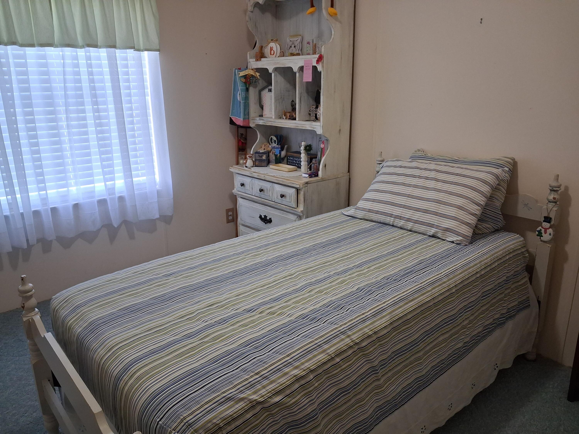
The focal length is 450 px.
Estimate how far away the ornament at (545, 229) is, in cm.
207.2
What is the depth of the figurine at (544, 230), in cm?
207.2
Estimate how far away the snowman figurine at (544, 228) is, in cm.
207.2
